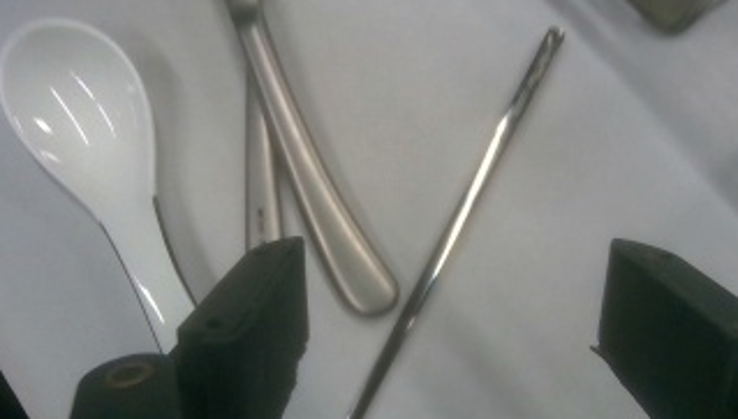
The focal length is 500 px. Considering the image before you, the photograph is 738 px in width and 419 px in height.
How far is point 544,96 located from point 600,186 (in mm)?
39

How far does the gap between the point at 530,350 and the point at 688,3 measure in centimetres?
13.0

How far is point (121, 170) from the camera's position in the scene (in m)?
0.171

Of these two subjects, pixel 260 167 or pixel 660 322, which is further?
pixel 260 167

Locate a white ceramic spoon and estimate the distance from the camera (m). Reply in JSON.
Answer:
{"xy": [75, 98], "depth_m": 0.174}

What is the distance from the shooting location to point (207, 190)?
0.178m

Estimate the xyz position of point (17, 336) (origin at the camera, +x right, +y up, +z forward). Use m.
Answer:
(-0.112, -0.041, 0.168)

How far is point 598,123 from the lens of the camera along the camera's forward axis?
0.582 feet

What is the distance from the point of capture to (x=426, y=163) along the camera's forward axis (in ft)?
0.581

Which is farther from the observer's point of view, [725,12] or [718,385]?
[725,12]

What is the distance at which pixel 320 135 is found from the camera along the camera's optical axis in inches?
7.19

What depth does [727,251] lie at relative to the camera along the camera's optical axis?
162mm

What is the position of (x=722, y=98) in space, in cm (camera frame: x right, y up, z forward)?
(13.1, 4.1, 17.7)

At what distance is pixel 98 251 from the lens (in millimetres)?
175

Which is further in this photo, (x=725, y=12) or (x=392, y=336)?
(x=725, y=12)

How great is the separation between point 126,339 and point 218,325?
114 millimetres

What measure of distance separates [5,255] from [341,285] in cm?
11.3

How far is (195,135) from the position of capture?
185 millimetres
